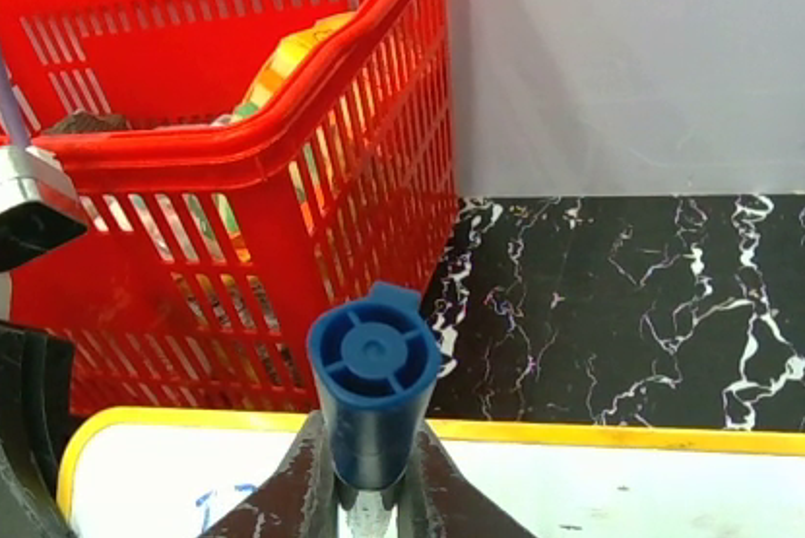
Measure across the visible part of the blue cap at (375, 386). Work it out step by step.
Actual size ≈ 1.3 cm
Endpoints: (321, 399), (436, 372)
Apparent size = √((436 − 321)² + (399 − 372)²) = 118 px
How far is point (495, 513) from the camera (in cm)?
9.6
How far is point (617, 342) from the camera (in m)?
0.497
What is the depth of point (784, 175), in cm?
55.9
